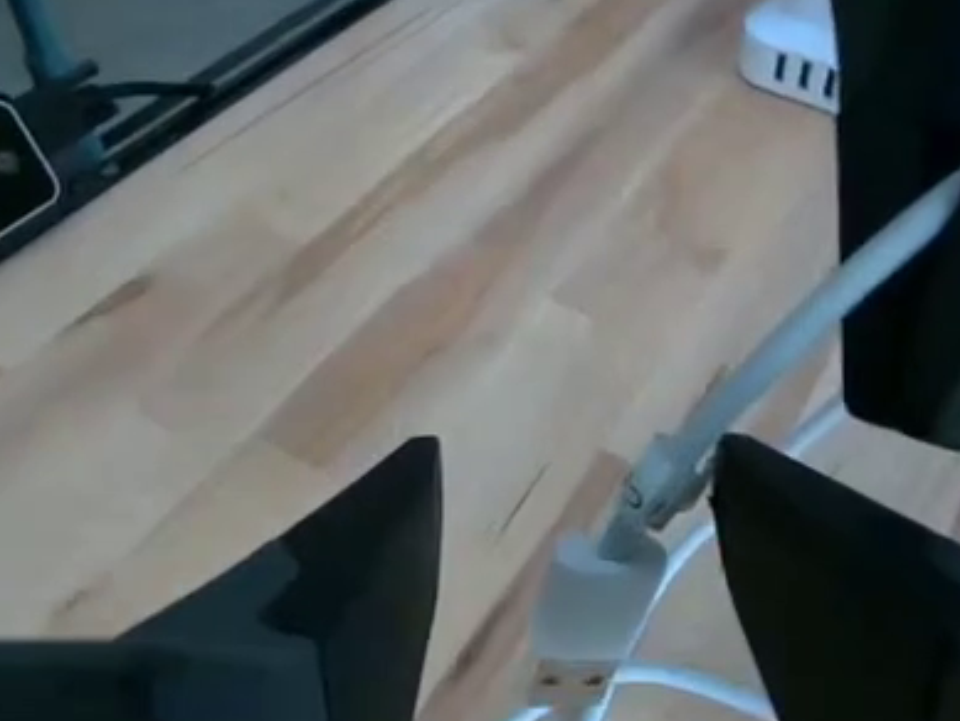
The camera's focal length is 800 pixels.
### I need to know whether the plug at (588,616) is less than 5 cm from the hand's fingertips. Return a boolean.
True

